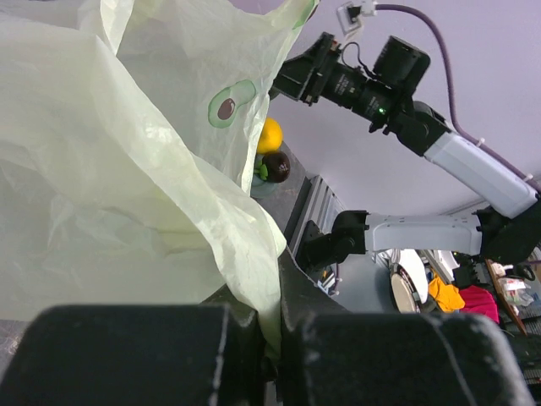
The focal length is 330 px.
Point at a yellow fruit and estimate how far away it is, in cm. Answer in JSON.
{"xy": [271, 137], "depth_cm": 67.6}
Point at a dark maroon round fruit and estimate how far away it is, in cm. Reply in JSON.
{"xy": [276, 161], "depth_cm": 67.3}
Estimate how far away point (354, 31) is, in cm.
49.4
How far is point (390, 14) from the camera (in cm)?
67.0
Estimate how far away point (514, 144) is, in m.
0.748
